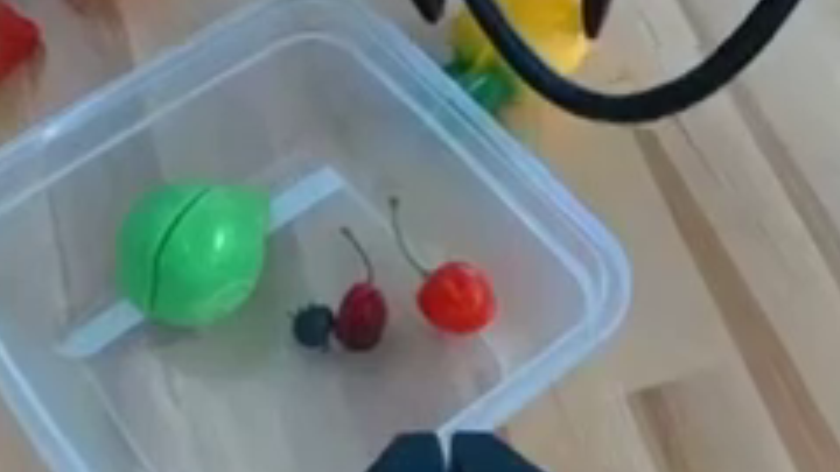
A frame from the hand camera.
Q: Is the green fruit seen at (197, 229) narrow enough for the fingers, given they open to 20 mm?
A. No B. Yes
A: A.
Q: Determine whether the green fruit seen at (197, 229) must move left or right to become horizontally centred in the image.
A. right B. left
A: A.
